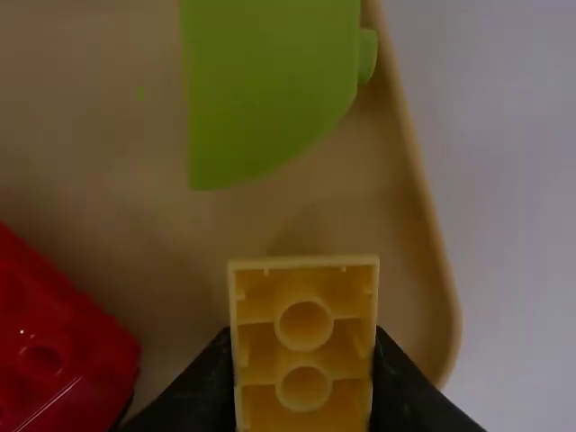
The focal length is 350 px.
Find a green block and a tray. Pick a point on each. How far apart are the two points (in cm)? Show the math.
Green block: pixel (274, 67), depth ≈ 5.9 cm
Tray: pixel (94, 191), depth ≈ 8.7 cm
Difference across the image ≈ 5.0 cm
Depth difference = 8.7 - 5.9 = 2.8 cm
Distance = sqrt(difference across the image^2 + depth difference^2) = sqrt(5.0^2 + 2.8^2) = 5.7 cm
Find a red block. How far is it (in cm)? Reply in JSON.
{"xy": [68, 362], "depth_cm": 7.0}
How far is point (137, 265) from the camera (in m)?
0.093
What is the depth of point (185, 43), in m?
0.057
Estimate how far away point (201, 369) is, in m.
0.069
